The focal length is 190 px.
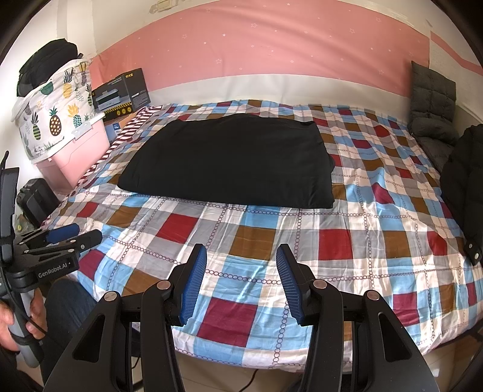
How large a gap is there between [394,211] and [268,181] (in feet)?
1.076

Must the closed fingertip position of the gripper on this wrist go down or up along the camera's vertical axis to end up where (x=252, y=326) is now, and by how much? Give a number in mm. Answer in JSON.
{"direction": "down", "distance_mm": 139}

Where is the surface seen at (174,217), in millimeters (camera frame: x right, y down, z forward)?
(-141, 32, 386)

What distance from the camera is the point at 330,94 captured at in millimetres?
734

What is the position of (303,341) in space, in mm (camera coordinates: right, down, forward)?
(89, 192, 195)

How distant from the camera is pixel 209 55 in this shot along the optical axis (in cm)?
72.2

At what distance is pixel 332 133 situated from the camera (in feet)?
2.059

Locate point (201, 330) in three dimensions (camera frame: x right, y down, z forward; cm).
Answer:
(-5.6, 18.5, 22.1)

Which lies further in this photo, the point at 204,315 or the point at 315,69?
the point at 315,69

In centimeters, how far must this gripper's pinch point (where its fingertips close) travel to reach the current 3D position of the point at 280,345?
18.2

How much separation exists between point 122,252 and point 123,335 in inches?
13.17

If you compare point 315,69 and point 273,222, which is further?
point 315,69

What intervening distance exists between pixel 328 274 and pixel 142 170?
469 millimetres

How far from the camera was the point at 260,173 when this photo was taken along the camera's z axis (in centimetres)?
37.0

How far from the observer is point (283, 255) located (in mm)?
107

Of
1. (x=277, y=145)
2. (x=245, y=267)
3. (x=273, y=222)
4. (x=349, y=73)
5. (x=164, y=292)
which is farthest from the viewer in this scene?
(x=349, y=73)

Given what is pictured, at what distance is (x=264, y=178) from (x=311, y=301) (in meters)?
0.309

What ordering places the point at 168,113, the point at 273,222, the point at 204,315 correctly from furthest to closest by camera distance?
the point at 168,113 > the point at 273,222 > the point at 204,315

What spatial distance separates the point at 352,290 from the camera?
0.243 metres

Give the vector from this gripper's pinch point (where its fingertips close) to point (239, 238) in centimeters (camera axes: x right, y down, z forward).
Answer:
(-0.1, 2.8, 21.3)

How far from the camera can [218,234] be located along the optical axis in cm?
35.0

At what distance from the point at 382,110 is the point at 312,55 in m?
0.469

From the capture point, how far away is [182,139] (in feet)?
1.566

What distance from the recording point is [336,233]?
328 mm

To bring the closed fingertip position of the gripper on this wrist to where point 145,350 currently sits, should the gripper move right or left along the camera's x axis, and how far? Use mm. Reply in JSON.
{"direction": "left", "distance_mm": 32}

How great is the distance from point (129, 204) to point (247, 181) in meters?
0.308
